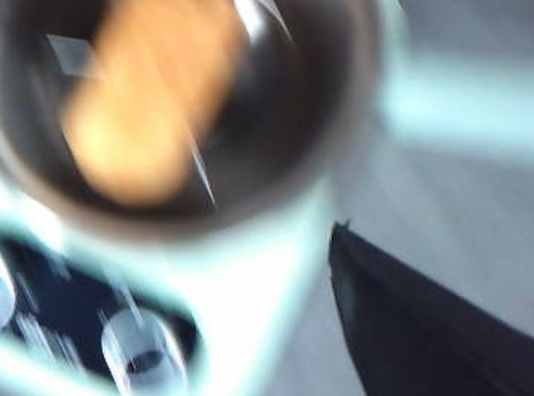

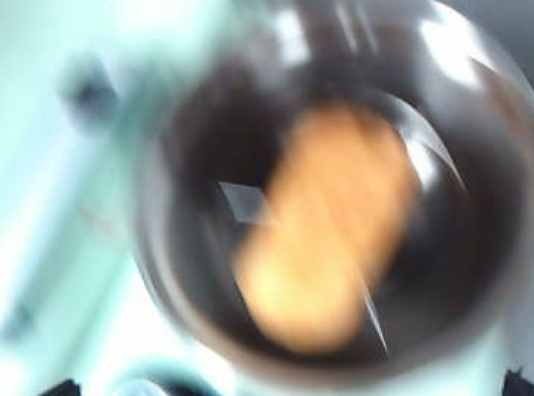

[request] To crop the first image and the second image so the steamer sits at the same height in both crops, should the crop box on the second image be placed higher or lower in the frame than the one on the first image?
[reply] lower
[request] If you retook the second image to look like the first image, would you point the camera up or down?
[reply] down
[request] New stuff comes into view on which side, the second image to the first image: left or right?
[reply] right
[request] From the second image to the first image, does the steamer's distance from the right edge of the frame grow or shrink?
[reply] grow
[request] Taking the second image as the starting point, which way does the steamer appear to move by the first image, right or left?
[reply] left
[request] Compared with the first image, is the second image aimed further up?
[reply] yes
